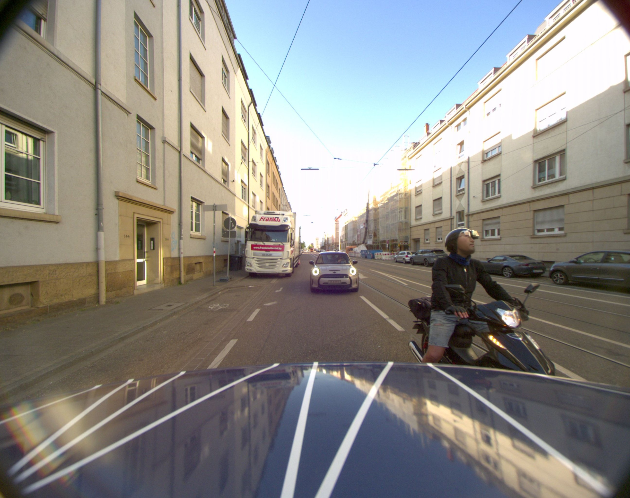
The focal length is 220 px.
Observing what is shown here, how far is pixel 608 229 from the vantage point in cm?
1083

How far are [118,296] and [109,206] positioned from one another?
247cm

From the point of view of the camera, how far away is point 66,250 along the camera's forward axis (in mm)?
4870

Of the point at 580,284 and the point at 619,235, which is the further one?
the point at 619,235

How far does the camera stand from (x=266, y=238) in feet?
38.3

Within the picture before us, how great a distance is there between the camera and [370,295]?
25.2 feet

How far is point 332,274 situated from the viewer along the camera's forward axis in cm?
736

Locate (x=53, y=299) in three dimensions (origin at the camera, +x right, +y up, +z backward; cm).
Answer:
(-543, -99, -457)

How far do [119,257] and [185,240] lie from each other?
11.4ft

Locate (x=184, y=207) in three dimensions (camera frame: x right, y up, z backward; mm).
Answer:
(-5683, 1911, -9549)

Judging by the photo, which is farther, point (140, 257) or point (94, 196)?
point (140, 257)

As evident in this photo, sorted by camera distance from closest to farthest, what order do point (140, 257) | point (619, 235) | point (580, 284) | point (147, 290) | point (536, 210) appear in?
point (147, 290) → point (140, 257) → point (580, 284) → point (619, 235) → point (536, 210)

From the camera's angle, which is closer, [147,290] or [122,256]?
[122,256]

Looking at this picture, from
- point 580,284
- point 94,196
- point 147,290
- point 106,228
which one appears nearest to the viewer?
point 94,196

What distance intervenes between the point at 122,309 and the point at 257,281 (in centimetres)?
608

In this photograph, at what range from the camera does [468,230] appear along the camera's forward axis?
20225mm

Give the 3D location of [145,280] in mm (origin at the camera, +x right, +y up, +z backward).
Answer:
(-6005, -1011, -7802)

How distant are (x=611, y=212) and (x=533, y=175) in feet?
15.8

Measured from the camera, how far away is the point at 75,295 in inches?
198

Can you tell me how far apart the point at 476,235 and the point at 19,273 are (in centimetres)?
2462

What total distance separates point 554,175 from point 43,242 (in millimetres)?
22470

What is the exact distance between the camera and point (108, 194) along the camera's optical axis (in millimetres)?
5876

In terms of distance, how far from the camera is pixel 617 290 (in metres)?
7.92
